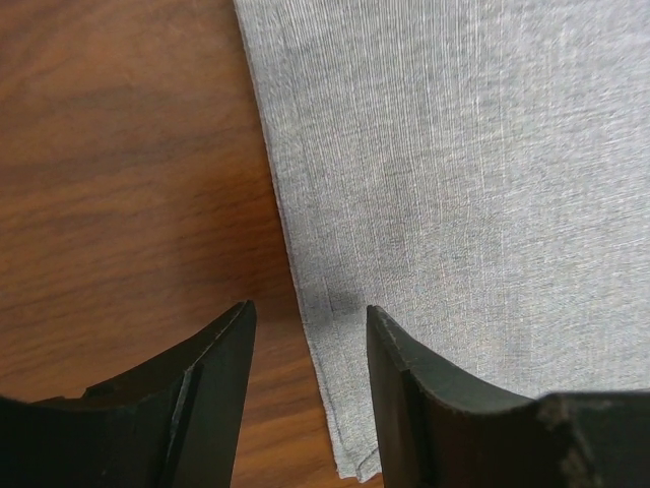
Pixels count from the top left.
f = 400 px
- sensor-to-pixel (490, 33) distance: 128 millimeters
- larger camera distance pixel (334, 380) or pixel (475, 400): pixel (334, 380)
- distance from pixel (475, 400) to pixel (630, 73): 140 millimeters
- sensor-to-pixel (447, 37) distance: 127 millimeters
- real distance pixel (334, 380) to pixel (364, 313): 37 millimeters
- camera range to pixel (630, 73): 139 millimeters
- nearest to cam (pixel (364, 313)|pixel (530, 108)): pixel (530, 108)
